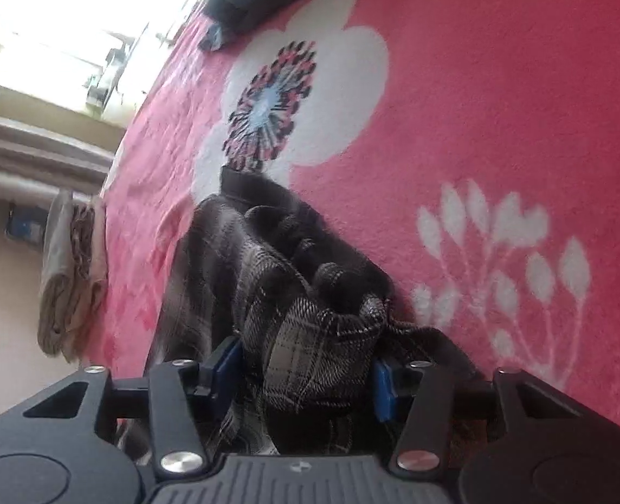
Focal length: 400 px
point (535, 217) observed depth: 0.126 m
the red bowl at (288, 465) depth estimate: No red bowl in this image
pink floral blanket (x, y): (547, 93)
plaid shirt pixel: (283, 299)
